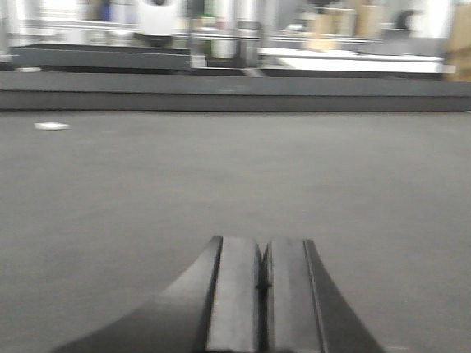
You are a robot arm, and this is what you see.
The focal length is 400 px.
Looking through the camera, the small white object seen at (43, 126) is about 79.5 cm away.
